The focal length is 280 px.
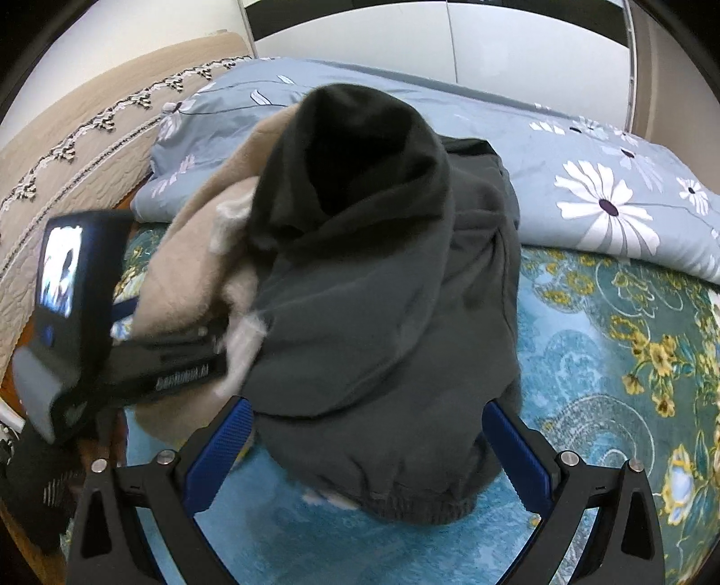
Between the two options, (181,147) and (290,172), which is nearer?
(290,172)

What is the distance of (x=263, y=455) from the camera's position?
0.214 meters

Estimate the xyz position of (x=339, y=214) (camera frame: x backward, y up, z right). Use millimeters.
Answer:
(-168, 65, -16)

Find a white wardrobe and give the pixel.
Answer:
(450, 50)

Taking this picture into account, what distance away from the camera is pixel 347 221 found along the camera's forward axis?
0.167 meters

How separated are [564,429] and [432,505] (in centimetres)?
13.0

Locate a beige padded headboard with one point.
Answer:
(68, 149)

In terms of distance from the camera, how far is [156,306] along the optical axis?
18.2 cm

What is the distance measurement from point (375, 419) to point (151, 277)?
0.227 meters

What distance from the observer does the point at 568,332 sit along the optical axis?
0.220 meters

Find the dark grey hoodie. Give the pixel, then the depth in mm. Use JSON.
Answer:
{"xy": [387, 288], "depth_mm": 154}

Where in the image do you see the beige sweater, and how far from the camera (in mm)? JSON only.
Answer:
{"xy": [189, 279], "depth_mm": 203}

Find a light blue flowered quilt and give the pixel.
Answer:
(585, 180)

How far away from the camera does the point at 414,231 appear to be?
0.565ft

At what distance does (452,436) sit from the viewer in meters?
0.139

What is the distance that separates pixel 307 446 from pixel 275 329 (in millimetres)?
74

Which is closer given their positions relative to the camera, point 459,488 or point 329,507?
point 459,488

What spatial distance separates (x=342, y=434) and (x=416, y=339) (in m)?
0.072

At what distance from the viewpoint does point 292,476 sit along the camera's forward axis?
0.648 ft

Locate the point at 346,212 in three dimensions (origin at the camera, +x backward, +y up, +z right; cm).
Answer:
(-16.5, 6.5, -1.1)

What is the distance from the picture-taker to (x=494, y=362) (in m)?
0.171

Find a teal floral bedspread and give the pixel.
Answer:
[608,360]

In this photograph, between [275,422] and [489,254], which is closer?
[275,422]
